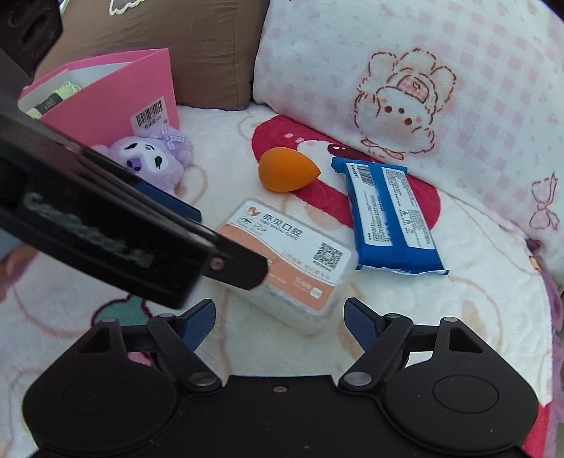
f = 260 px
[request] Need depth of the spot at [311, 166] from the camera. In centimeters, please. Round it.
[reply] Approx. 22 cm
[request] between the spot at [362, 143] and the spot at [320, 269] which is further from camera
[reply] The spot at [362, 143]
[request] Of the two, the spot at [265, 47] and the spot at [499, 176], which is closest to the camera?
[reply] The spot at [499, 176]
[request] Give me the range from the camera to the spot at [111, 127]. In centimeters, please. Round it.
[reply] Approx. 19 cm
